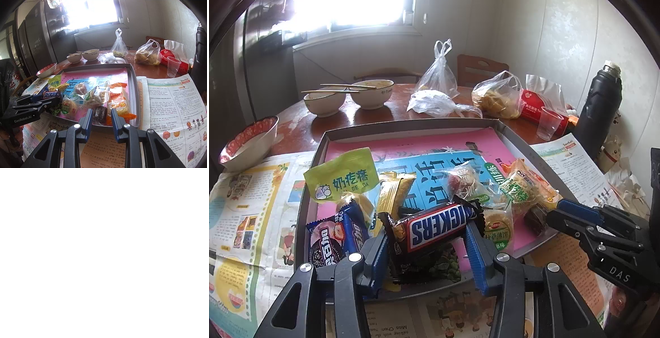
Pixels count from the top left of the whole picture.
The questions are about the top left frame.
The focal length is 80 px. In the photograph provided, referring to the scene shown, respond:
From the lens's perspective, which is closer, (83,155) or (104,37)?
(83,155)

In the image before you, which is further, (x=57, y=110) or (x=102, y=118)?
(x=57, y=110)

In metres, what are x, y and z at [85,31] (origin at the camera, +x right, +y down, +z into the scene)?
(-0.285, -0.992, 1.036)

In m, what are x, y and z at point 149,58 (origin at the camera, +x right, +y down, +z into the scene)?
(0.220, -0.153, 0.306)

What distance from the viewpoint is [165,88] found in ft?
0.637

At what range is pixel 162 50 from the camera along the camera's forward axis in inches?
11.32

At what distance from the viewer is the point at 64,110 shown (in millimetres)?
148

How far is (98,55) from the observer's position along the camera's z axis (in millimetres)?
453

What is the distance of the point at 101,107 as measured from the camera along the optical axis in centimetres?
14.3

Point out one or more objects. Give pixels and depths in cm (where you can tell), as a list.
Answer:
- red tissue pack (173, 55)
- tray (133, 80)
- orange rice cracker pack (118, 102): 14.4 cm
- dark brown wrapped snack (99, 114): 13.3 cm

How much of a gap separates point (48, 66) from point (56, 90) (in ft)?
1.570

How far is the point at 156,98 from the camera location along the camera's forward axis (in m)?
0.176

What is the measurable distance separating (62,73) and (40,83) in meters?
0.193

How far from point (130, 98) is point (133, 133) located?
0.121m

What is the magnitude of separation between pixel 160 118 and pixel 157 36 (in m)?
1.371

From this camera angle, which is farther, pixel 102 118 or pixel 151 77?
pixel 151 77

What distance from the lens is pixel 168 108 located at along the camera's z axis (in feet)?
0.469

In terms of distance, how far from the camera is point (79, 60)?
0.493m
